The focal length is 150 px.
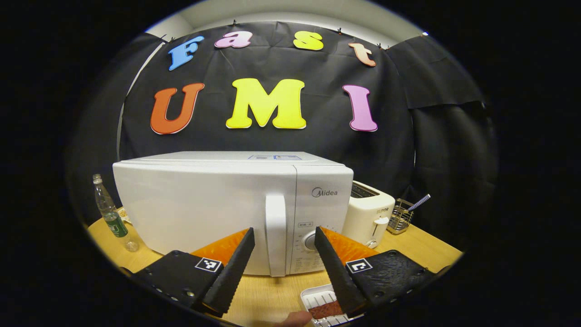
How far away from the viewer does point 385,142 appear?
0.604 metres

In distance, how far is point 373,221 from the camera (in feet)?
0.734

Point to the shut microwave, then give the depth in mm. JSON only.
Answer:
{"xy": [204, 200], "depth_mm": 143}

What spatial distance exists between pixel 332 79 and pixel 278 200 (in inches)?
29.27

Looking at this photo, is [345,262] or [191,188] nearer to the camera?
[345,262]

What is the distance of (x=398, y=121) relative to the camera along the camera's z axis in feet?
1.901

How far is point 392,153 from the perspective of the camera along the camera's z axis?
1.948 ft

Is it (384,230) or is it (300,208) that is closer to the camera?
(300,208)

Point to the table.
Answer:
(268, 295)

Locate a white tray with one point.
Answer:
(313, 299)

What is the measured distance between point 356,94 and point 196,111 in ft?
2.535

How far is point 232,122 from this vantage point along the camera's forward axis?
0.554 meters

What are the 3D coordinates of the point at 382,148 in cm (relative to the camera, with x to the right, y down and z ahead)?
(46.2, -9.7, 60.5)

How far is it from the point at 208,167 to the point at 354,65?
936 mm

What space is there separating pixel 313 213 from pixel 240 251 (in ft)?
0.327

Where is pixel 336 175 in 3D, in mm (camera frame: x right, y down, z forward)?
(53, 13, 157)

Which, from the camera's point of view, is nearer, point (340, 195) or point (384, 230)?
point (340, 195)

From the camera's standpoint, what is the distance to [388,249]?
0.808 ft

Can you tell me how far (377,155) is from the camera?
60.9 cm

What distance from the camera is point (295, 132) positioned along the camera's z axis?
595mm
